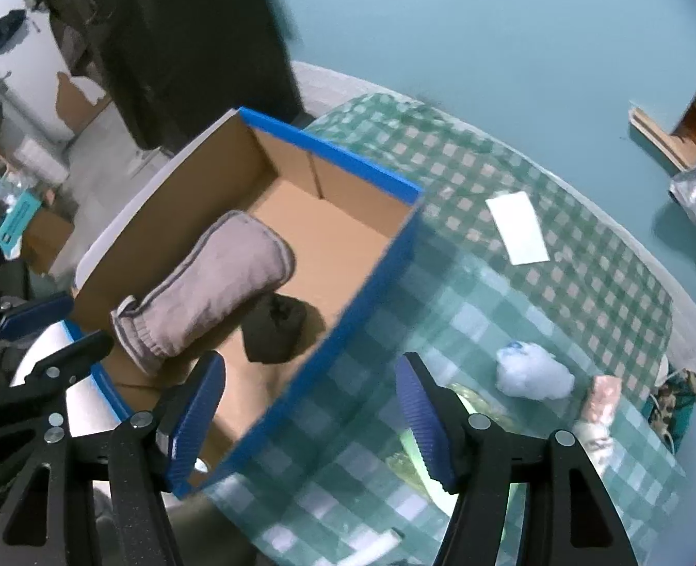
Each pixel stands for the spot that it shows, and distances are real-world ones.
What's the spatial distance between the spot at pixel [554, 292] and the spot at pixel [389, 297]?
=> 54.0cm
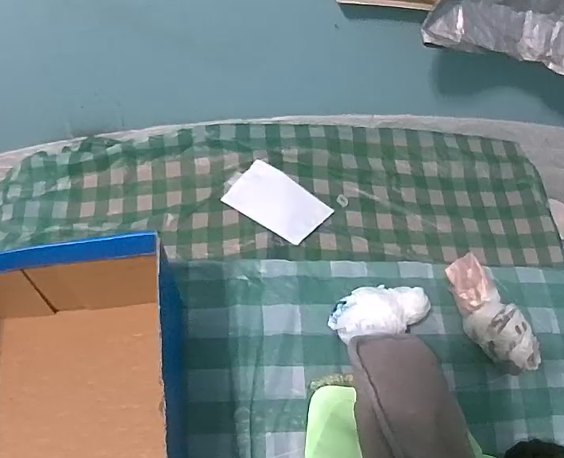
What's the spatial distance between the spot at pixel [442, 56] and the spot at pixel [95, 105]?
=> 67.0cm
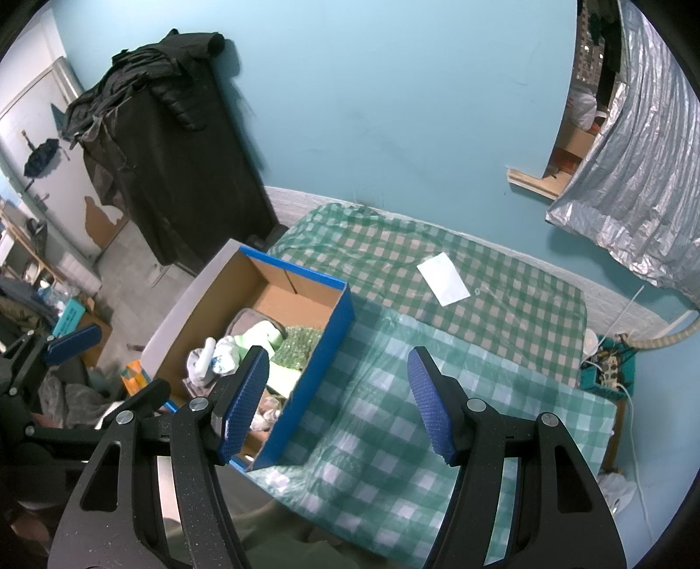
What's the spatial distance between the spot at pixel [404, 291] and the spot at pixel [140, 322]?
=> 163.1cm
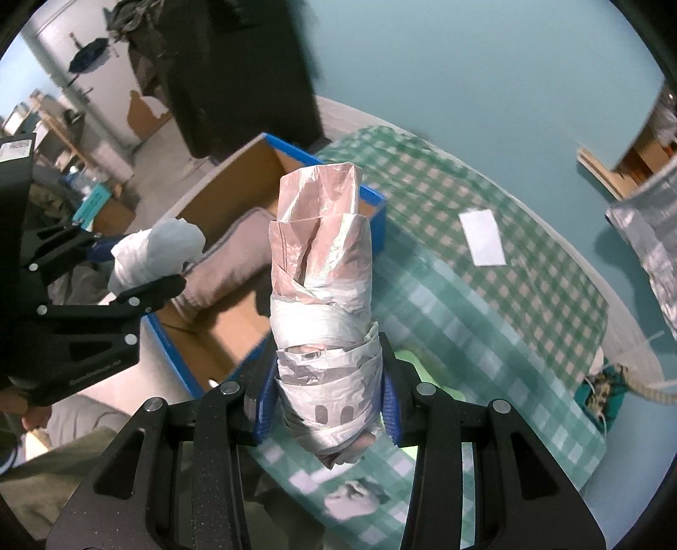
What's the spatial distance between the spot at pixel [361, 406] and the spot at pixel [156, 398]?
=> 6.8cm
